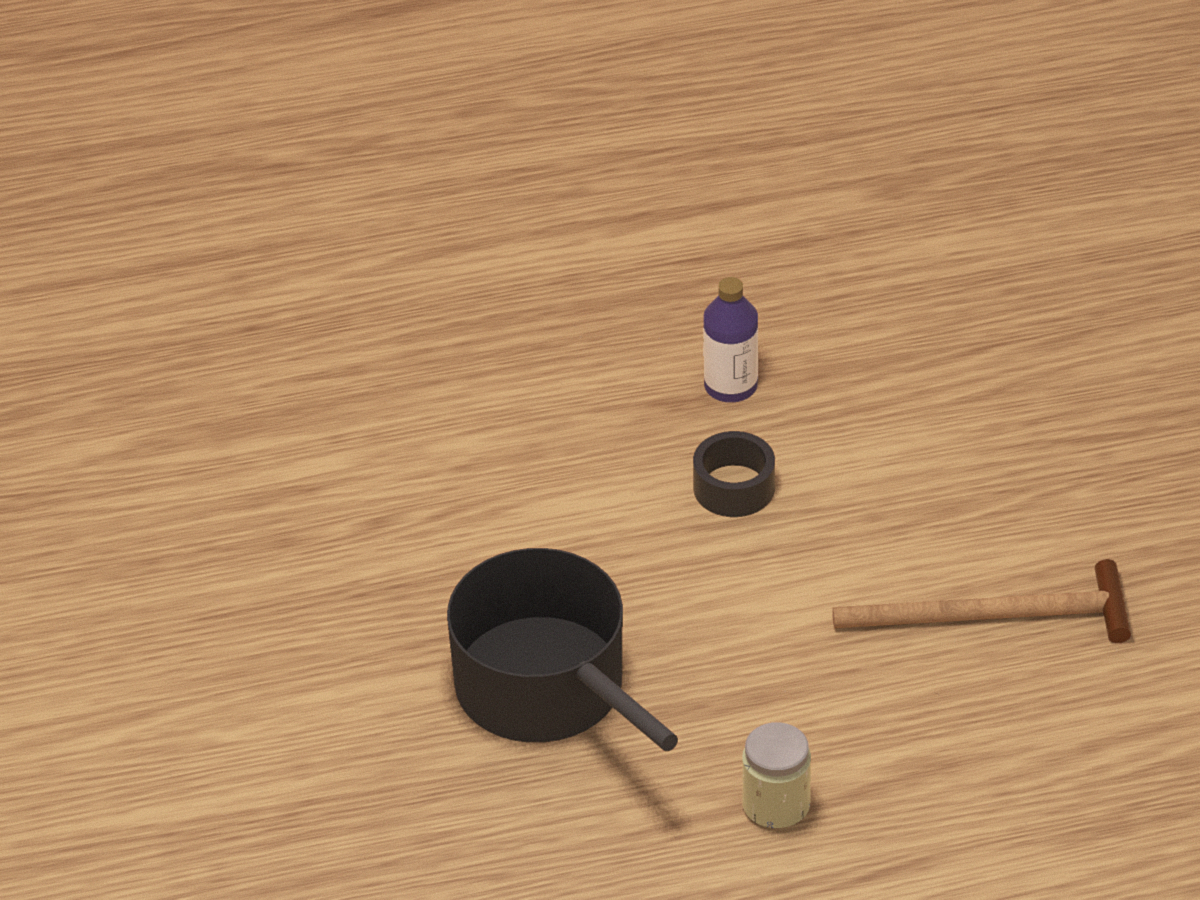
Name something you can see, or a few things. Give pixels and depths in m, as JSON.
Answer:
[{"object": "pot", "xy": [541, 648], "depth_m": 4.904}]

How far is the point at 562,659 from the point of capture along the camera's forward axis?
4891mm

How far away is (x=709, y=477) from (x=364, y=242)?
649 mm

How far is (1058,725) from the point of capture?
4808mm

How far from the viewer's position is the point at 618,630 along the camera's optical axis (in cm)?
477.1

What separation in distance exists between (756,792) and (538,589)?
1.321 feet

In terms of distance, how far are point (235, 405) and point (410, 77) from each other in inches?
25.69

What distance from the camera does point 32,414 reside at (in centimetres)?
520.5

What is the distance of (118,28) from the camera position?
5733mm

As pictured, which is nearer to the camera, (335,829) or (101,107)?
(335,829)

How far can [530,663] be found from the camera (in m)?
4.89

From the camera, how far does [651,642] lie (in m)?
4.91

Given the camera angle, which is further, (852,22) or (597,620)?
(852,22)

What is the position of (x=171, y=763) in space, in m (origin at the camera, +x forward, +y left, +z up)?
(4.798, 0.486, -0.355)

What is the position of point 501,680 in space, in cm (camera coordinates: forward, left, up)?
(474.0, 11.0, -25.8)

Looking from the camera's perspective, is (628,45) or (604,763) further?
(628,45)

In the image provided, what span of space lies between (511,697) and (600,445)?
1.614 ft

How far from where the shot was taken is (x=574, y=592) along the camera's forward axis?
4897 mm
